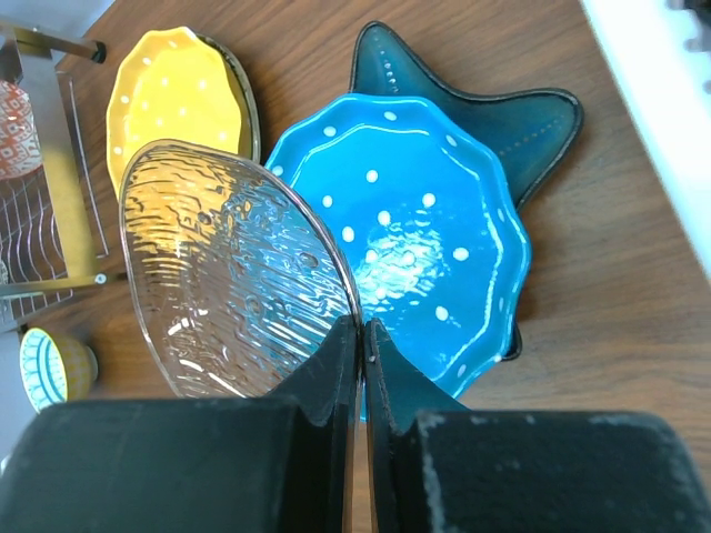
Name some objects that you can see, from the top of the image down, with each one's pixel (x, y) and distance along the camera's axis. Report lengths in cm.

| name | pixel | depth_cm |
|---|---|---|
| yellow polka dot plate | [177, 83] | 39.0 |
| teal star-shaped tray | [531, 131] | 24.6 |
| red patterned bowl | [20, 156] | 50.1 |
| blue polka dot plate | [433, 240] | 24.9 |
| metal dish rack | [52, 240] | 55.0 |
| yellow cup | [54, 368] | 57.3 |

